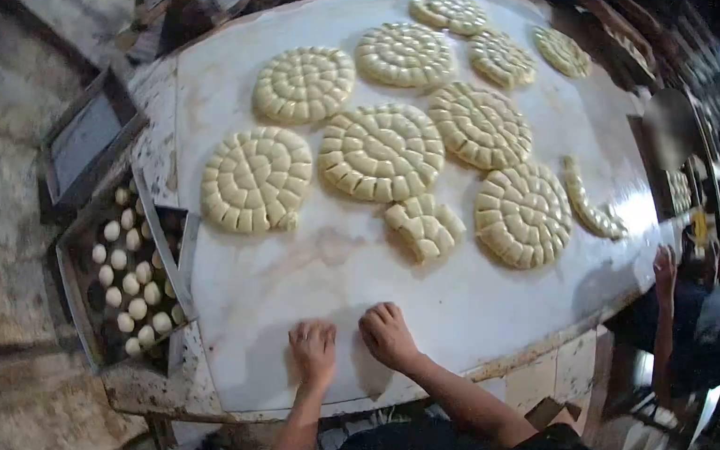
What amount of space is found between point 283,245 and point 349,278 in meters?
0.158

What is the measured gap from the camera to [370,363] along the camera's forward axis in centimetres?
56.3

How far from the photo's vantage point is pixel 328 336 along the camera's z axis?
559 mm

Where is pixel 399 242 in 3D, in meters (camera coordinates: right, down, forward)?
(0.082, 0.036, 0.599)

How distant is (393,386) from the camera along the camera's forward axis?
0.555 m

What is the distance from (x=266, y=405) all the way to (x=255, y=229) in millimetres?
412

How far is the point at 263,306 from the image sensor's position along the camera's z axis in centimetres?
57.7

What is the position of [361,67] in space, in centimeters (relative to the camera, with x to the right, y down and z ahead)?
(1.4, -40.3, 65.9)

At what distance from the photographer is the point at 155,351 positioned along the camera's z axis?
1.760 feet

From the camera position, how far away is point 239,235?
0.598 meters

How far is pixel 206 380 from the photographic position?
0.554m

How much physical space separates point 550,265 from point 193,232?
2.825ft

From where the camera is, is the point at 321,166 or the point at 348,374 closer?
the point at 348,374

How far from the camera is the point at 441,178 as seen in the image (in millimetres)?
616

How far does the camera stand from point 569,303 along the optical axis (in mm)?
583

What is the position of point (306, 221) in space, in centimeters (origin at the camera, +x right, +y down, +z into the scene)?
(-11.3, -0.7, 60.4)

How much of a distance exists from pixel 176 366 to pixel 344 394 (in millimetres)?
418

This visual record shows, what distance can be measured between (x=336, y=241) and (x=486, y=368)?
1.504 feet

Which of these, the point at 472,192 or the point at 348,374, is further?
the point at 472,192

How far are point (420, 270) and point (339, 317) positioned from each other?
195 millimetres
